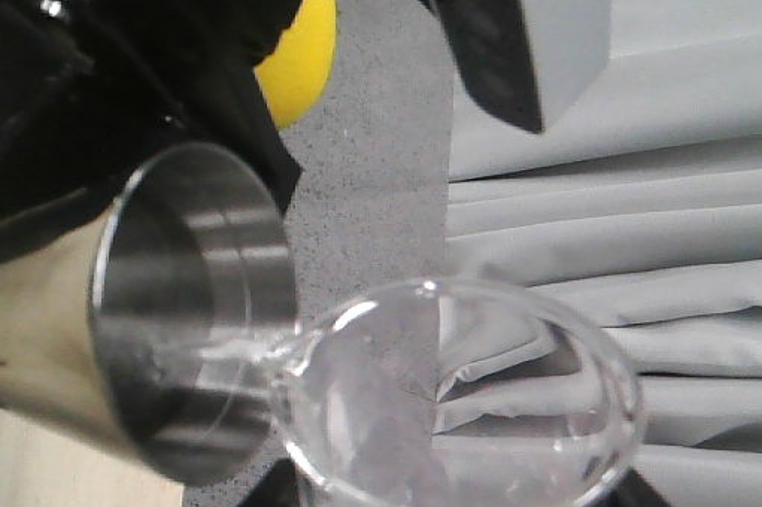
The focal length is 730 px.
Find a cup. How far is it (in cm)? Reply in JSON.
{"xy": [458, 416], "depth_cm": 12.6}
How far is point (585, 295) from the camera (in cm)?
60.2
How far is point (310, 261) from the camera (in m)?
0.44
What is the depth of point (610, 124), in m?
0.63
